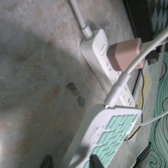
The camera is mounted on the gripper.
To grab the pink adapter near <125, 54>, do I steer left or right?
right
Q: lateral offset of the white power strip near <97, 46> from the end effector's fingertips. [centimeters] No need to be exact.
right by 4
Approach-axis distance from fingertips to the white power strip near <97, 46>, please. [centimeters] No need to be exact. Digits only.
13
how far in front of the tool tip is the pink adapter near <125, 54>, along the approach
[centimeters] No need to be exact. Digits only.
12
